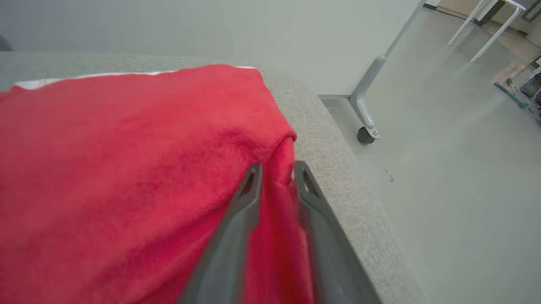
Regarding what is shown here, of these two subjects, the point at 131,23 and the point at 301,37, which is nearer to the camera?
the point at 131,23

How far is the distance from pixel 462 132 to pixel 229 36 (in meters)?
1.215

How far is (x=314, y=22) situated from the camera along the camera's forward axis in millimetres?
514

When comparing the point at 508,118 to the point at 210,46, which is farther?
the point at 508,118

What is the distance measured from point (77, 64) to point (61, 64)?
12mm

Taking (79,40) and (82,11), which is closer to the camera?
(82,11)

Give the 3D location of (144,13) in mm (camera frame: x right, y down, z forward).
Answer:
(-248, -272, 397)

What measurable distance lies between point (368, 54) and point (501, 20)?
336.1cm

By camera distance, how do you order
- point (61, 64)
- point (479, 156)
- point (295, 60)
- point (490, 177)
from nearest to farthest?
point (61, 64), point (295, 60), point (490, 177), point (479, 156)

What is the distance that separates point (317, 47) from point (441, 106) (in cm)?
94.5

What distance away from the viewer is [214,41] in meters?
0.480

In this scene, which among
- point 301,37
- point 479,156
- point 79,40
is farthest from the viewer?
point 479,156

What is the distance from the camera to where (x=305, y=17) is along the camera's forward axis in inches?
19.55

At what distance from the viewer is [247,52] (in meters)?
0.527

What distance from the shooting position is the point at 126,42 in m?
0.429

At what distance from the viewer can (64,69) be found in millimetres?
183

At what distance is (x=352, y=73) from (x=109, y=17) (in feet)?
2.153

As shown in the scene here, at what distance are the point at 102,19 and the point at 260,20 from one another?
316 millimetres

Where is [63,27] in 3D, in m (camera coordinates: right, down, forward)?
(-0.396, -0.238, 0.372)

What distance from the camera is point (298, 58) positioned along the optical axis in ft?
1.916

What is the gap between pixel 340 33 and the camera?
558mm

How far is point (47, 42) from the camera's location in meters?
0.383

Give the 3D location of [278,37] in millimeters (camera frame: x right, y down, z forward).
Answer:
(18, -286, 519)
